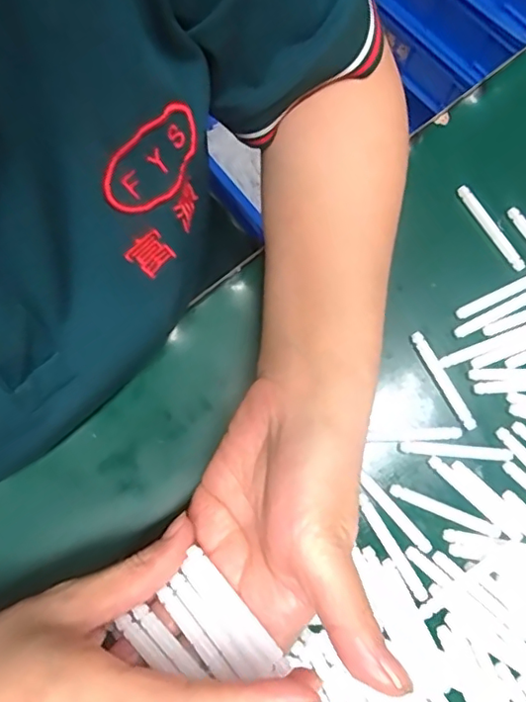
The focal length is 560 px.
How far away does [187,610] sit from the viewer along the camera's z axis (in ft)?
0.72

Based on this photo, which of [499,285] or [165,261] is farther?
[499,285]

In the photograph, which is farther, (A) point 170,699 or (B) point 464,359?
(B) point 464,359

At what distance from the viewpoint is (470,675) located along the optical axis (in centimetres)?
26.6

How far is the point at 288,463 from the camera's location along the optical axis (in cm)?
20.5

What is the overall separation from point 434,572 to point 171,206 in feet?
0.70

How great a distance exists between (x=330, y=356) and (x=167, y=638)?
12.7 centimetres

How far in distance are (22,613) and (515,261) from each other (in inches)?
11.66

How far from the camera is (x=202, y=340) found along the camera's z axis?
0.31 m

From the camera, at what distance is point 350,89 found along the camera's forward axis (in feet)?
0.91

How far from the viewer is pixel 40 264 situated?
21.4cm

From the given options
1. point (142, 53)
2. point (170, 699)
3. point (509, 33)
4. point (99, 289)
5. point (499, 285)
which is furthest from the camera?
point (509, 33)

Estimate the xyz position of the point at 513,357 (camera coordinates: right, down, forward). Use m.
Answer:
(0.136, 0.003, 0.305)

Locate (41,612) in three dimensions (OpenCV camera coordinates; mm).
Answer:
(-81, 96, 205)

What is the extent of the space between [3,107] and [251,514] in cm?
17.3

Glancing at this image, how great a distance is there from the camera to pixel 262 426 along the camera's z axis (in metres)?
0.23

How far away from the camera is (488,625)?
0.894ft

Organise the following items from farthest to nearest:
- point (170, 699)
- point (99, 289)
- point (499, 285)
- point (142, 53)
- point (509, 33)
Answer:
point (509, 33) > point (499, 285) > point (99, 289) > point (142, 53) > point (170, 699)

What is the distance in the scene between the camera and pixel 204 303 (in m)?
0.32

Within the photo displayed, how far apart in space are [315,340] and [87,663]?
14.2cm

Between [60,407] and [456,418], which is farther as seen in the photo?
[456,418]

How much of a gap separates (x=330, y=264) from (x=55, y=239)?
0.11 meters

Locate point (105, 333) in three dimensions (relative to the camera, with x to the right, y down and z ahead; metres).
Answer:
(-0.069, -0.008, 0.247)
